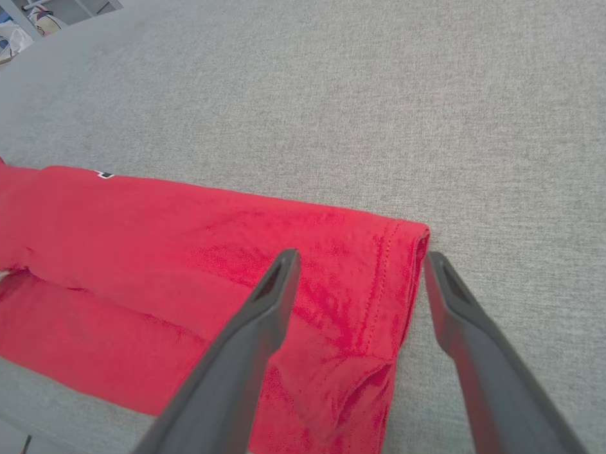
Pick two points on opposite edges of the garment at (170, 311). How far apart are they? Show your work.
Actual size: about 13.6 cm
Endpoints: (150, 413), (196, 186)
Apparent size = sqrt((196 - 150)^2 + (413 - 186)^2) = 232 px
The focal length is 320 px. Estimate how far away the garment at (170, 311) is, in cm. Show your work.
Depth = focal length * actual size / apparent size = 320 * 13.6 / 232 = 18.8 cm
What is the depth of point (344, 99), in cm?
21.3
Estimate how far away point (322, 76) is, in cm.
22.8
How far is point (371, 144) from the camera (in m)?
0.194
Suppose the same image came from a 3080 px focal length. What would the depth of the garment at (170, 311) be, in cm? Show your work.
Depth = focal length * actual size / apparent size = 3080 * 13.6 / 232 = 180.6 cm
